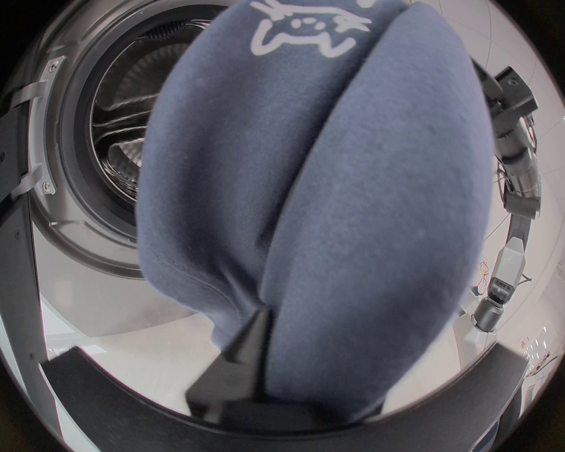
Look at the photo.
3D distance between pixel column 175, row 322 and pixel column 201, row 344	0.094 m
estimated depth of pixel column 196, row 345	0.312 m
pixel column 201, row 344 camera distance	0.320 m
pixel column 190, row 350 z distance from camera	0.293 m
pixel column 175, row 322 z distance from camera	0.328 m
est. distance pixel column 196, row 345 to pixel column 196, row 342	0.006 m
